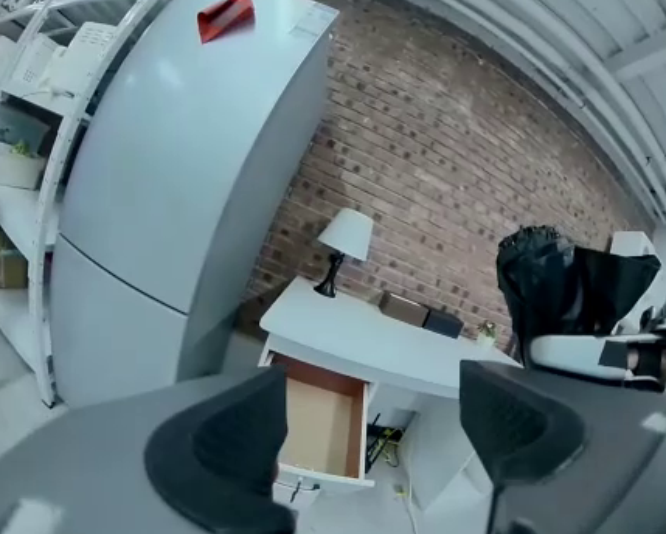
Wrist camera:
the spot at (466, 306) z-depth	119cm
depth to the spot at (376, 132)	106cm
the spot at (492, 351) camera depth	108cm
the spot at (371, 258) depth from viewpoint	114cm
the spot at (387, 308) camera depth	104cm
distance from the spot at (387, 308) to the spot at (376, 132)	87cm
